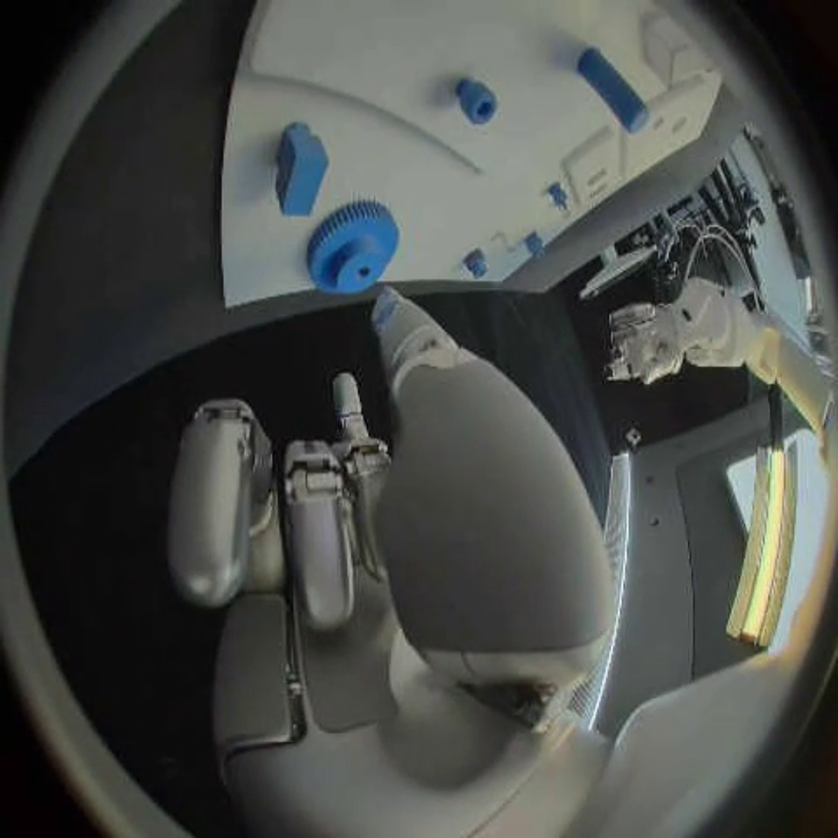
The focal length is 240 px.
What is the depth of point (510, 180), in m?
0.135
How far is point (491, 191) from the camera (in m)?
0.143
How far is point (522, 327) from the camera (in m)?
1.291
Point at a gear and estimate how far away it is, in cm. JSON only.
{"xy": [353, 245], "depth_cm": 11.9}
